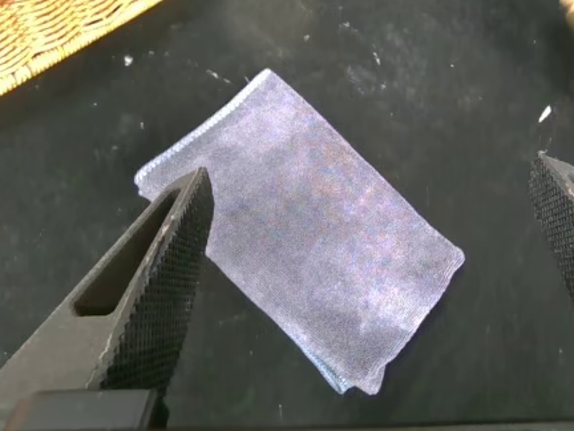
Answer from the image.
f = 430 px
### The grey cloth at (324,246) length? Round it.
roughly 18 centimeters

